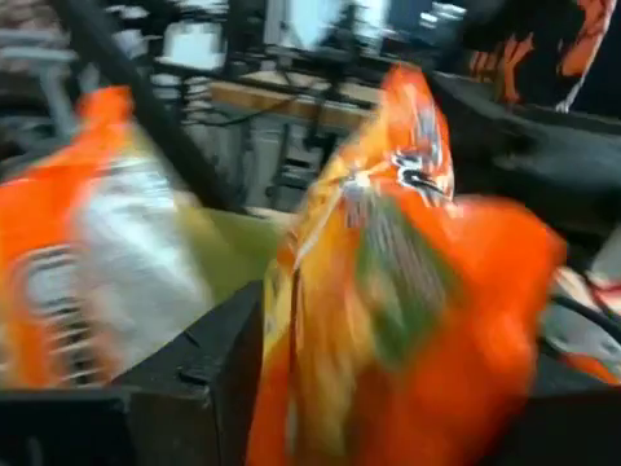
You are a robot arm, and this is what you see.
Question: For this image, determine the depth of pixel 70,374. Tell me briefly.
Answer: Estimated at 94mm.

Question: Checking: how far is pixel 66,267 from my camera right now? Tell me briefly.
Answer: Roughly 94mm from the viewpoint.

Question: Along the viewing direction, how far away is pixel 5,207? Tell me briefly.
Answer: About 91mm.

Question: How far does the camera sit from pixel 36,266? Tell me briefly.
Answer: Roughly 90mm from the viewpoint.

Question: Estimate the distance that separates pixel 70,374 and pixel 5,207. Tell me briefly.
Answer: approx 40mm

